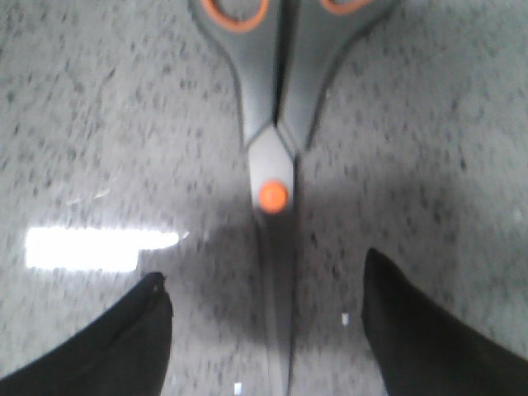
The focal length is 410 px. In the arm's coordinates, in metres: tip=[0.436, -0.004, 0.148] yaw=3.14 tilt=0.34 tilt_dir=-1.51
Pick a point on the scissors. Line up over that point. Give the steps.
Scissors: pixel (279, 101)
Where the gripper would land: (272, 275)
Offset right in the image ≈ 0.004 m
Offset up in the image ≈ 0.061 m
Image right, in the arm's axes = (cos(yaw), sin(yaw)) = (cos(3.14), sin(3.14)) = (-1.000, 0.002)
Image up, in the arm's axes = (-sin(yaw), cos(yaw)) = (-0.002, -1.000)
Move = offset right * image right + offset up * image up = 0.004 * (-1.000, 0.002) + 0.061 * (-0.002, -1.000) = (-0.004, -0.061) m
New position = tip + move = (0.436, -0.004) + (-0.004, -0.061) = (0.432, -0.065) m
Distance to move = sqrt((-0.004)^2 + (-0.061)^2) = 0.061 m
Lined up before the move (within 0.02 m)? 0.061 >= 0.02, so no
